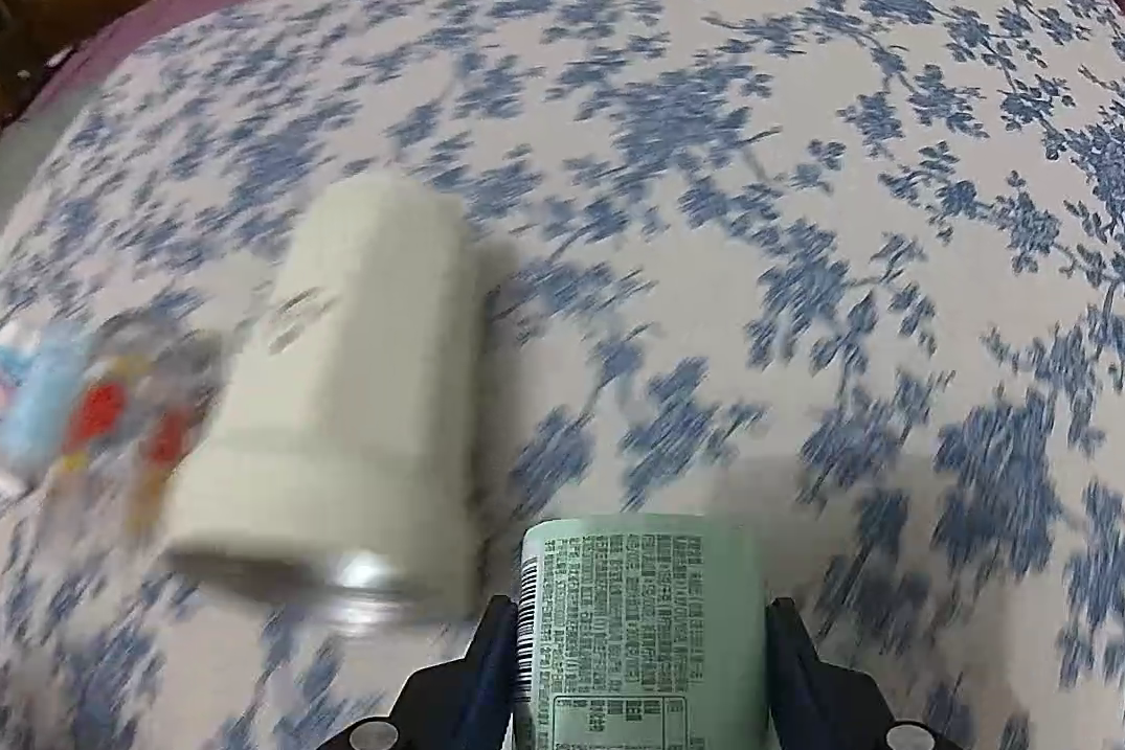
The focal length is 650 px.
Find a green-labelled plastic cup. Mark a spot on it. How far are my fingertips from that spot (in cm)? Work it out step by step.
Where the fingertips would meet: pixel (646, 634), depth ≈ 12.9 cm
Green-labelled plastic cup: pixel (642, 640), depth ≈ 9.6 cm
Ahead = object depth - fingertip depth = 9.6 - 12.9 = -3.3 cm
Right of the fingertips ≈ -0.1 cm
Down from the fingertips ≈ -0.8 cm
Distance = √(ahead² + right² + down²) = √((-3.3)² + (-0.1)² + (-0.8)²) = 3.4 cm
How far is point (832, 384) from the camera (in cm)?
21.2
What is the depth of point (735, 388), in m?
0.21
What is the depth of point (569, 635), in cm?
9.8
